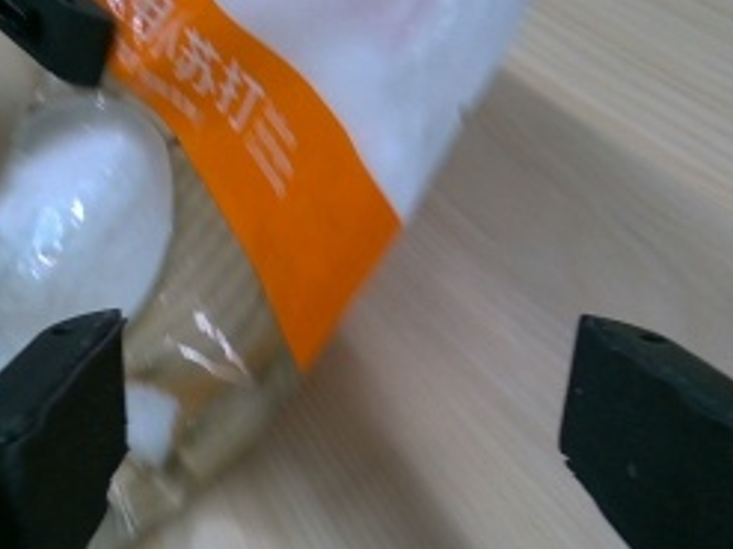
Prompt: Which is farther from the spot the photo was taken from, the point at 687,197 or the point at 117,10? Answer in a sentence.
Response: It's the point at 687,197.

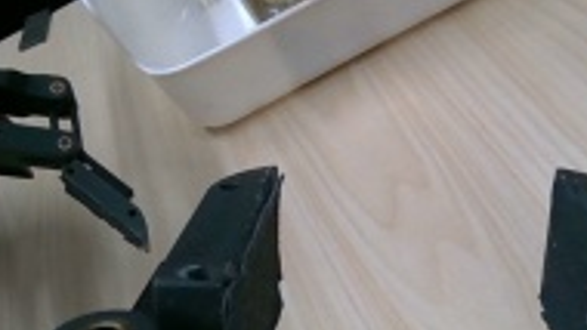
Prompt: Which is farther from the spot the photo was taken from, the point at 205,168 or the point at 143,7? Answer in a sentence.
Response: It's the point at 143,7.

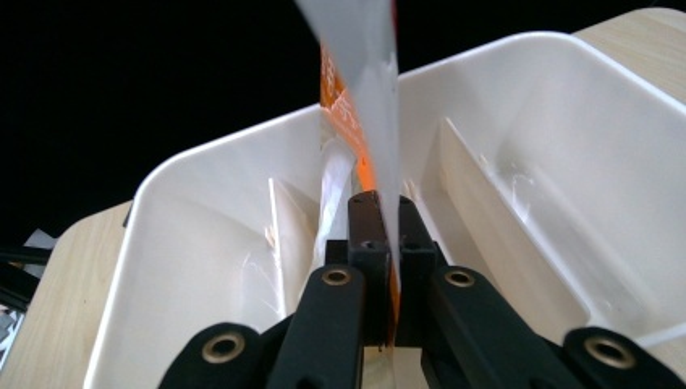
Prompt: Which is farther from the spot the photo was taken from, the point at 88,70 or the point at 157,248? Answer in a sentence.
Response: It's the point at 88,70.

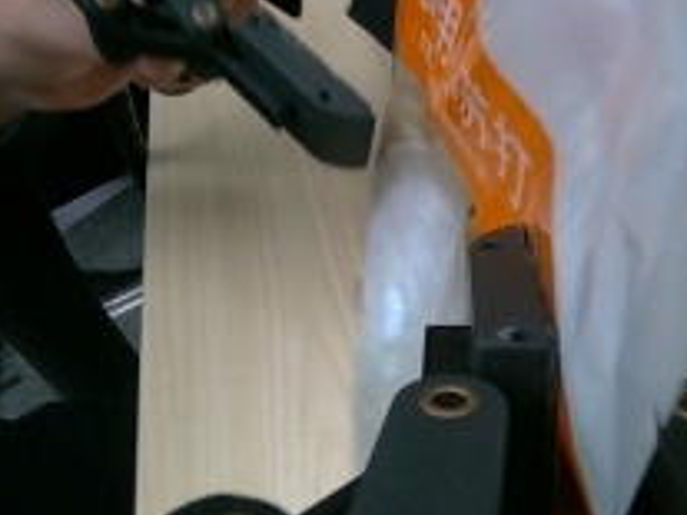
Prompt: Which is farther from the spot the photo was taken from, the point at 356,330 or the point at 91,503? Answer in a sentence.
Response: It's the point at 91,503.

